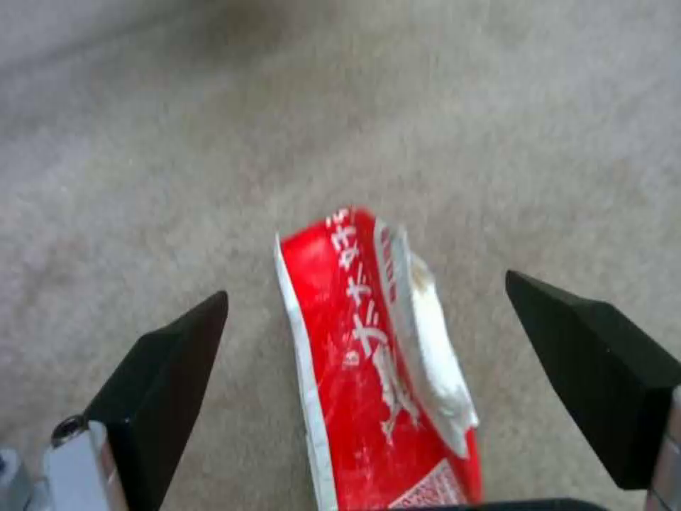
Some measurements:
- closer one (the point at column 621, row 177, the point at column 464, row 337): the point at column 464, row 337
- camera range gap the point at column 525, row 256 over the packet at column 362, row 355: 1.9 inches
- d_depth(the point at column 17, row 77, the point at column 499, row 168): 2.7 inches
- the point at column 491, row 469 camera distance: 6.7 inches
